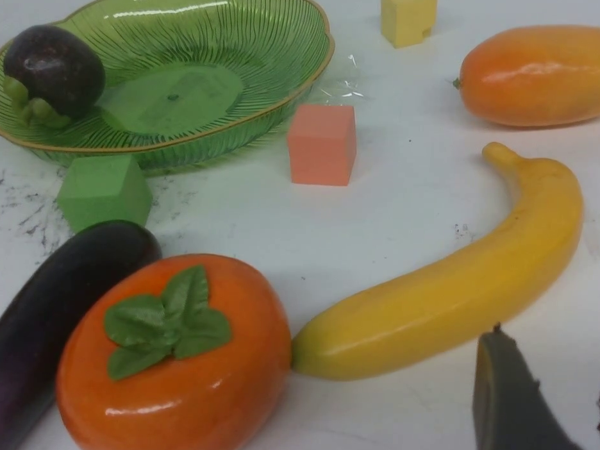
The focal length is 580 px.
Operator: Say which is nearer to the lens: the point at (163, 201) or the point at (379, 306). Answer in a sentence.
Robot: When the point at (163, 201) and the point at (379, 306) are compared by distance to the camera, the closer is the point at (379, 306).
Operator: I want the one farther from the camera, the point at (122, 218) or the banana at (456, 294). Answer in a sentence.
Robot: Of the two, the point at (122, 218) and the banana at (456, 294), the farther is the point at (122, 218).
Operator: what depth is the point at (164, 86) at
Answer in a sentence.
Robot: The distance from the camera to the point at (164, 86) is 47.5 centimeters.
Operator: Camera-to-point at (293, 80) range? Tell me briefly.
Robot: The depth of the point at (293, 80) is 43.5 centimeters.
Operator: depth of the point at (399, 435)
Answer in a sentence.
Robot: Relative to the camera, the point at (399, 435) sits at a depth of 23.4 centimeters.
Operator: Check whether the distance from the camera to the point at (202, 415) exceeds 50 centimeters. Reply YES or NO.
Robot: NO
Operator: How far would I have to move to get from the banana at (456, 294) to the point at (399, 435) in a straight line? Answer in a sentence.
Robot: From the banana at (456, 294) to the point at (399, 435) it is 6.3 centimeters.
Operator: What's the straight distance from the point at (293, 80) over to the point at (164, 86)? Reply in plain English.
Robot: Straight-line distance, the point at (293, 80) to the point at (164, 86): 11.1 centimeters.
